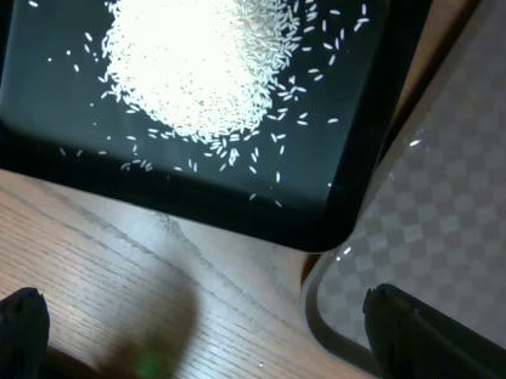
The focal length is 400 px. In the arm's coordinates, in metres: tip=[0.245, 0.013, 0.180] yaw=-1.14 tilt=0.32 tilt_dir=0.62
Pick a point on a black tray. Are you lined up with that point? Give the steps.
Black tray: pixel (27, 113)
Where the gripper would land: (217, 177)
Error right in the picture ≈ -0.139 m
Error up in the picture ≈ 0.043 m
Picture right, in the arm's axes = (cos(yaw), sin(yaw)) = (cos(-1.14), sin(-1.14)) = (0.418, -0.909)
Picture up, in the arm's axes = (-sin(yaw), cos(yaw)) = (0.909, 0.418)
Move = error right × picture right + error up × picture up = -0.139 × (0.418, -0.909) + 0.043 × (0.909, 0.418) = (-0.019, 0.144) m
Target = tip + move = (0.245, 0.013) + (-0.019, 0.144) = (0.226, 0.157) m
Length of the move = √((-0.019)² + 0.144²) = 0.145 m
Lined up (within 0.02 m)? 0.145 ≥ 0.02, so no
